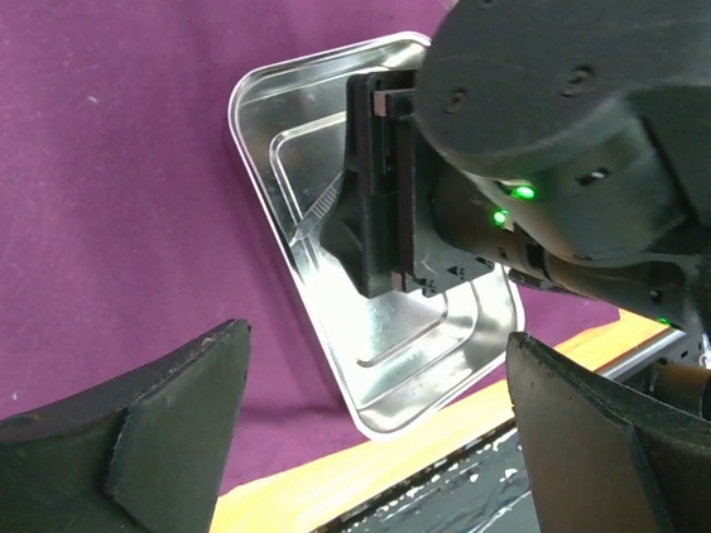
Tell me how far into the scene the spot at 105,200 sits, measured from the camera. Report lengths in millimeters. 275
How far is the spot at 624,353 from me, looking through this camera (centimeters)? 51
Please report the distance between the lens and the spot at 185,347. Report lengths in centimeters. 12
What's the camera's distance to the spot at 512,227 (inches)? 7
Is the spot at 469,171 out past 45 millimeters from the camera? Yes.
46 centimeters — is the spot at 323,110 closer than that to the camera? Yes.
